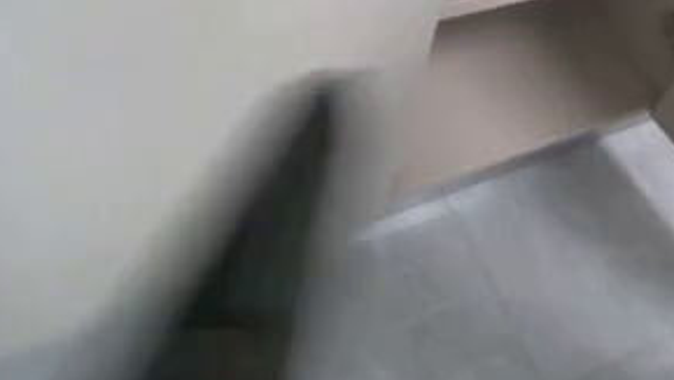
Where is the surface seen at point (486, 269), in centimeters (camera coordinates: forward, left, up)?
(85.7, -17.0, -9.0)

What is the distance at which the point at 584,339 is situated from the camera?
2.748 ft

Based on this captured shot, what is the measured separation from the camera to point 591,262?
2.877ft

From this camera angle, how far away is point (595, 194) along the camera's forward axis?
0.911 m

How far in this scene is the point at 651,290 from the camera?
2.862 feet

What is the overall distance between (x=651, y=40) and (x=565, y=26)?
4.25 inches

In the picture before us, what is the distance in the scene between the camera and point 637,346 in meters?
0.840

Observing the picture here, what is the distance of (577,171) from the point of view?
3.019ft

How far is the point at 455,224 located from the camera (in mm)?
870

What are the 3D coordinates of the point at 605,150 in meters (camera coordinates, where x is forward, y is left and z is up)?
(0.939, -0.345, 0.050)

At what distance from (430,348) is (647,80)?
15.67 inches

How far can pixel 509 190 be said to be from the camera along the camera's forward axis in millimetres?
895

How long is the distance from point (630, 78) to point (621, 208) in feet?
0.555

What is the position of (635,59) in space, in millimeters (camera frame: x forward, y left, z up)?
(847, -353, 154)

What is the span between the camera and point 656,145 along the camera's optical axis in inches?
37.62
